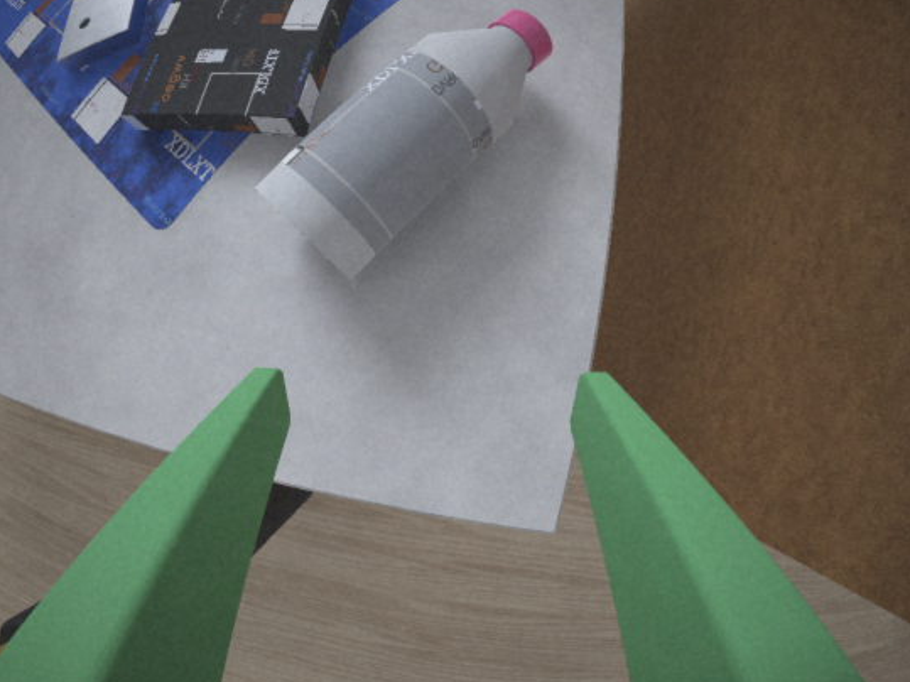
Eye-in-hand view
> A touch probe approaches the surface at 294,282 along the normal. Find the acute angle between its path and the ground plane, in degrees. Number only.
90
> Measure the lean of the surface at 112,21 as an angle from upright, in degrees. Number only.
90
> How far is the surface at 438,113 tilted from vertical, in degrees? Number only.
64
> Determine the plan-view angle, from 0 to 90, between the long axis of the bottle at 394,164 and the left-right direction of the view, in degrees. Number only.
46
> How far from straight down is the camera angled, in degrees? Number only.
4
